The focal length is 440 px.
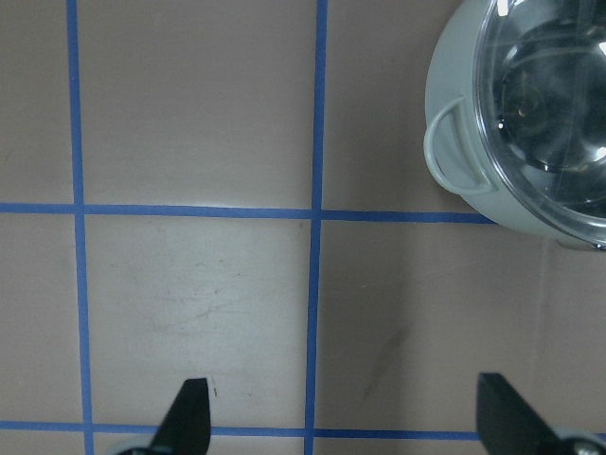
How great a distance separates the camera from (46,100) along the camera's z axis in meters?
0.430

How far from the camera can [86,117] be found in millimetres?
432

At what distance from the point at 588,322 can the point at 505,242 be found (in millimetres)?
128

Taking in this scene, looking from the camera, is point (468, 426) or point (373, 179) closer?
point (373, 179)

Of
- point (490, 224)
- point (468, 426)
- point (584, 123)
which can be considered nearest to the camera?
point (584, 123)

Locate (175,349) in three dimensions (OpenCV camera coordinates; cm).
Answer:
(-14.0, 13.0, 46.6)

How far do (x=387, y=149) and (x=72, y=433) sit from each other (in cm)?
45.7

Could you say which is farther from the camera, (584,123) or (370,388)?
(370,388)

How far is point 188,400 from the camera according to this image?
130 mm

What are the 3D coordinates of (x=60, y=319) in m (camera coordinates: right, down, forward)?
(-0.260, 0.098, 0.461)

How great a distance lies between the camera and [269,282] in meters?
0.456

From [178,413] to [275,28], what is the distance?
384 millimetres

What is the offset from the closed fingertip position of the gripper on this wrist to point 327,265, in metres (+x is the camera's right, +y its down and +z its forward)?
(0.009, -0.018, 0.293)

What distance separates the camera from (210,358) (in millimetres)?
467

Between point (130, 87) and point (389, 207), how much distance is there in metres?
0.282

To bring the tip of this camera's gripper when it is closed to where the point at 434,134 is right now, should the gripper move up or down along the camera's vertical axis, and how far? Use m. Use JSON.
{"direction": "up", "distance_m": 0.128}

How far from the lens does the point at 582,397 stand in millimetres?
474

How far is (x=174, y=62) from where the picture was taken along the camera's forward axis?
16.72 inches

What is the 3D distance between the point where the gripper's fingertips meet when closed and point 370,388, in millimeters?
337

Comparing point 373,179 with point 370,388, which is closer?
point 373,179

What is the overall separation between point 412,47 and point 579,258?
0.900 ft

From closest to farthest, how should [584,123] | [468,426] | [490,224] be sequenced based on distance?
[584,123], [490,224], [468,426]

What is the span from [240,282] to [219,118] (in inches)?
6.55

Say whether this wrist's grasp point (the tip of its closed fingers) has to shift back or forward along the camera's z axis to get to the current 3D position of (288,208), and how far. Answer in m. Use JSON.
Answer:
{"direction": "forward", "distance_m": 0.284}

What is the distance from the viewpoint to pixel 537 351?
466 millimetres

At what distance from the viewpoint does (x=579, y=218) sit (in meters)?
0.317

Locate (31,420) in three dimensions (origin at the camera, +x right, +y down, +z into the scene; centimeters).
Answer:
(-30.2, 21.2, 47.7)
